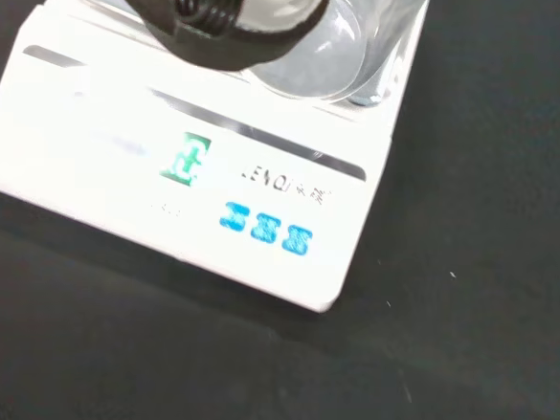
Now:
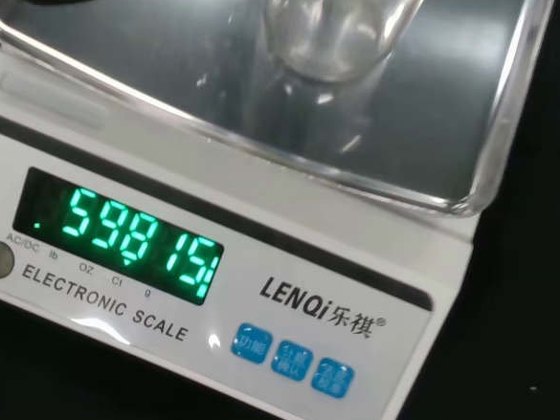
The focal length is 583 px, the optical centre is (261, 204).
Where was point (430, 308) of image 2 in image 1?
[365, 179]
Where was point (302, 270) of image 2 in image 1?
[271, 155]
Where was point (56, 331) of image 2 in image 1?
[75, 226]
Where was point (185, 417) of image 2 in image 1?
[181, 288]
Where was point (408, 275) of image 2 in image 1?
[347, 155]
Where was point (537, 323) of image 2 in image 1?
[447, 222]
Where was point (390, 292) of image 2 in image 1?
[335, 169]
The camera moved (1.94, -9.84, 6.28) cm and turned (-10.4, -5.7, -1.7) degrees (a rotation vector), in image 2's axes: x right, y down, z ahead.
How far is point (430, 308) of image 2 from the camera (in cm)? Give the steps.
In image 1: (365, 179)
Lens distortion: small
Without the rotation = (365, 179) rotated by (10.4, 5.7, 1.7) degrees = (432, 73)
Disparity in y = 73 − 308 = -235 px
Pixels from centre = 73 − 204 = -131 px
Depth = (focal length × move down − pixels from centre × move ahead) / disparity = (583 × (-9.84) − (-131) × 6.28) / (-235) = (-5736.72 − (-822.68)) / (-235) = -4914.04 / (-235) = 20.9 cm
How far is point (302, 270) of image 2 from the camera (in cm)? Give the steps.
In image 1: (271, 155)
Lens distortion: small
Without the rotation = (271, 155) rotated by (10.4, 5.7, 1.7) degrees = (334, 46)
Disparity in y = 46 − 270 = -224 px
Pixels from centre = 46 − 204 = -158 px
Depth = (focal length × move down − pixels from centre × move ahead) / disparity = (583 × (-9.84) − (-158) × 6.28) / (-224) = (-5736.72 − (-992.24)) / (-224) = -4744.48 / (-224) = 21.2 cm
